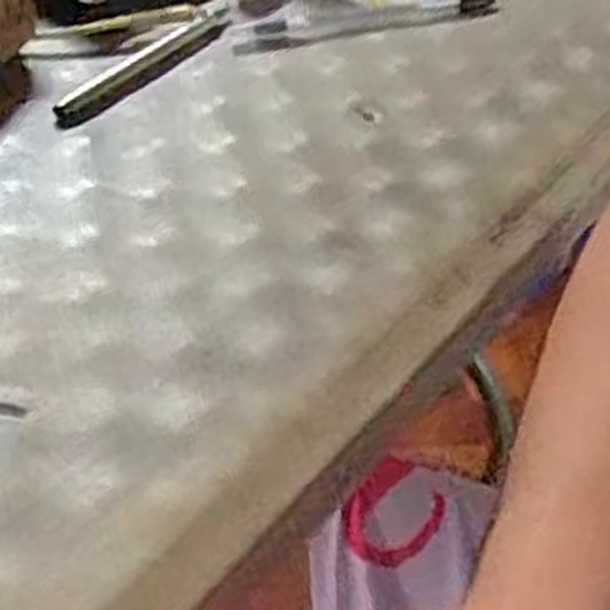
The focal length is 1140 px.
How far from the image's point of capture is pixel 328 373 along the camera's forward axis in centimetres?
40.3

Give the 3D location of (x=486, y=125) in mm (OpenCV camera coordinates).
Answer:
(85, -85, 540)

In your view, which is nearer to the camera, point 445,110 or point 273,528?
point 273,528

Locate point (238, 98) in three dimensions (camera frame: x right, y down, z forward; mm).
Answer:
(-32, -99, 543)

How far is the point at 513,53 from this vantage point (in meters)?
0.594

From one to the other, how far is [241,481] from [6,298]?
12.0 cm

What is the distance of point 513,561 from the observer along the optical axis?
29.0 cm

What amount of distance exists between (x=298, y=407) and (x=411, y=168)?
0.158 meters

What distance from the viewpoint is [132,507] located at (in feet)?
1.155

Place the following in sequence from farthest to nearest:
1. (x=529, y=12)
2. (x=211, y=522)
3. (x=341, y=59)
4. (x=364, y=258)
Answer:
(x=529, y=12) > (x=341, y=59) > (x=364, y=258) > (x=211, y=522)

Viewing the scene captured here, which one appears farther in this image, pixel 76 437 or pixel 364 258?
pixel 364 258

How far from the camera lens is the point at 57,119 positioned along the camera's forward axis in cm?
51.2

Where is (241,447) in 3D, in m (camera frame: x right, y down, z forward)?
(-0.021, 0.046, 0.372)

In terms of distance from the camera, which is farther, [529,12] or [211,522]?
[529,12]

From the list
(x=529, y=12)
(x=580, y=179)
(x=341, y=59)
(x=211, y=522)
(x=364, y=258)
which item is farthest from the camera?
(x=529, y=12)

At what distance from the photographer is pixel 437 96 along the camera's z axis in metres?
0.550

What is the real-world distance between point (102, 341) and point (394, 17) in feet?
0.939

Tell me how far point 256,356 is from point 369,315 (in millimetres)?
50

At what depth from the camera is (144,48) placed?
560mm

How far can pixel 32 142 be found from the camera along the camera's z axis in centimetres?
50.0

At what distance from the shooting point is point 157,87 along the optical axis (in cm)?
54.2

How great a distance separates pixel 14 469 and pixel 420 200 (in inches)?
8.45

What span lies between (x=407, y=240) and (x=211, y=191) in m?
0.086
